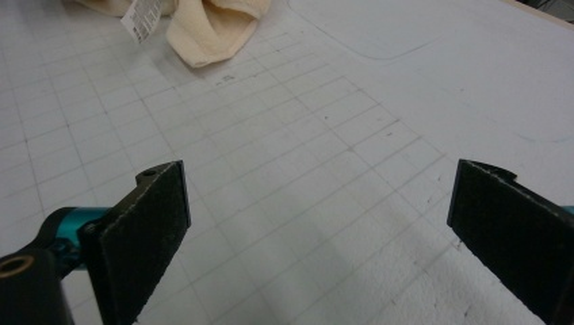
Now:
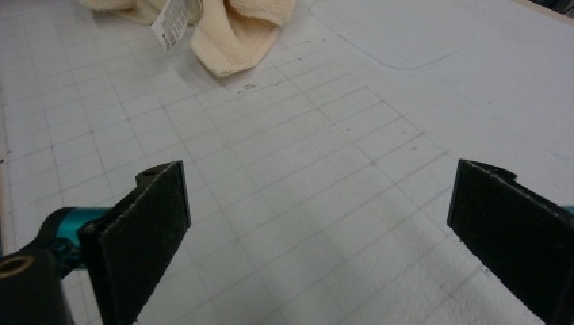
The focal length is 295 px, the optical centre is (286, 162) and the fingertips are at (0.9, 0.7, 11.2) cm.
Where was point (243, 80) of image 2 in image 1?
[221, 72]
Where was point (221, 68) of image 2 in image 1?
[196, 59]
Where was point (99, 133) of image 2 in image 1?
[76, 126]
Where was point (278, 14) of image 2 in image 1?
[254, 6]
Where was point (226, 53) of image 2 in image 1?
[202, 44]
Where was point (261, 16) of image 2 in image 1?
[238, 8]
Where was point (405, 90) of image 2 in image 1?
[382, 79]
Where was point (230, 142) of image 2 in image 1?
[210, 132]
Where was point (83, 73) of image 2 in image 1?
[57, 67]
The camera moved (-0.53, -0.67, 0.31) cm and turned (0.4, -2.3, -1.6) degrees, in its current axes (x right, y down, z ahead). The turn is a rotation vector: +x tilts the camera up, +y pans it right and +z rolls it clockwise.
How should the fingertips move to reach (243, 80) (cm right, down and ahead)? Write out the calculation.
In image 1: (221, 72)
Lens distortion: small
Without the rotation = (221, 72) rotated by (-0.4, 2.3, 1.6) degrees = (236, 73)
Shift in x = 236 − 243 = -7 px, too small to triangulate
Depth ≈ 23.1 cm
Right of the camera = (x − centre x) × depth ÷ focal length = (243 − 286) × 23.1 ÷ 295 = -3.4 cm
Down from the camera = (y − centre y) × depth ÷ focal length = (80 − 162) × 23.1 ÷ 295 = -6.4 cm
Offset = (right, down, depth) − fingertips = (-3.4, -6.4, 23.1) − (0.9, 0.7, 11.2) = (-4.3, -7.1, 11.9) cm
Between the fingers? no
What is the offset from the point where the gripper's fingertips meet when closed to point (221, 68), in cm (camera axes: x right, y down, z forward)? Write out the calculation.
In image 1: (196, 59)
Lens distortion: small
Without the rotation = (196, 59) rotated by (-0.4, 2.3, 1.6) degrees = (212, 60)
Shift in x = 212 − 221 = -9 px, too small to triangulate
Depth ≈ 23.0 cm
Right of the camera = (x − centre x) × depth ÷ focal length = (221 − 286) × 23.0 ÷ 295 = -5.1 cm
Down from the camera = (y − centre y) × depth ÷ focal length = (68 − 162) × 23.0 ÷ 295 = -7.3 cm
Offset = (right, down, depth) − fingertips = (-5.1, -7.3, 23.0) − (0.9, 0.7, 11.2) = (-6.0, -8.0, 11.8) cm
Between the fingers? no
